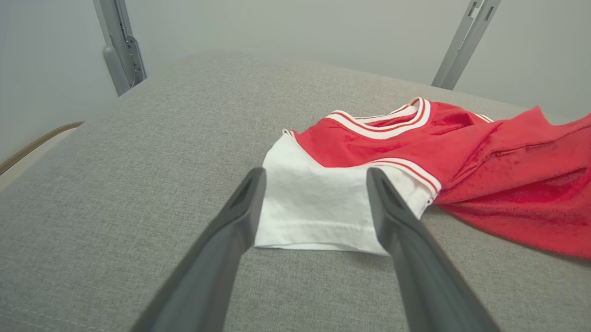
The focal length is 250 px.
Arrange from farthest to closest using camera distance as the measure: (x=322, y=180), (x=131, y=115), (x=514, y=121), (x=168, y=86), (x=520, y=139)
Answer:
(x=168, y=86) → (x=131, y=115) → (x=514, y=121) → (x=520, y=139) → (x=322, y=180)

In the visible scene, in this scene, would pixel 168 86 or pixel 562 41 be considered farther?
pixel 562 41

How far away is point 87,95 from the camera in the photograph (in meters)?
0.65

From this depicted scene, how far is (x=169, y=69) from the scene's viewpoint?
1.332 ft

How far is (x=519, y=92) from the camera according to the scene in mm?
728

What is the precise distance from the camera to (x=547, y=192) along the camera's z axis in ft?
0.68

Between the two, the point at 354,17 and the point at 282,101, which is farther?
the point at 354,17

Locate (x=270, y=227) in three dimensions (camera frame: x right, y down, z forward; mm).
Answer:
(-19, 48, 198)

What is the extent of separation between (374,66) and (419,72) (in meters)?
0.14

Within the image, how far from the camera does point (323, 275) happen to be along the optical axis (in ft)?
0.62

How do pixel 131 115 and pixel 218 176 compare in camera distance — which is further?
pixel 131 115

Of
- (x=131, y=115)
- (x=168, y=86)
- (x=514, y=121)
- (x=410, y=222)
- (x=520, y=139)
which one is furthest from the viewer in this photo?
(x=168, y=86)

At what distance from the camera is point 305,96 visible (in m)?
0.35

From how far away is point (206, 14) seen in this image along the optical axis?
730 millimetres

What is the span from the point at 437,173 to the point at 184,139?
0.24 meters

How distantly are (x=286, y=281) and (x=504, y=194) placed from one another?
203 millimetres

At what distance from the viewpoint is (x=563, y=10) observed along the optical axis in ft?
1.88

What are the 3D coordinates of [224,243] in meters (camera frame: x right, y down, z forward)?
(-0.020, 0.022, 0.072)

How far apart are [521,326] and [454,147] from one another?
14.7 centimetres

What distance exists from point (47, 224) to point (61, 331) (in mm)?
81

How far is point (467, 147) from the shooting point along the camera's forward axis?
21.2 cm

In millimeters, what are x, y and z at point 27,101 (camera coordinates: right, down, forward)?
(-538, -130, 496)

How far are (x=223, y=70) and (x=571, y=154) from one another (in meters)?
0.44
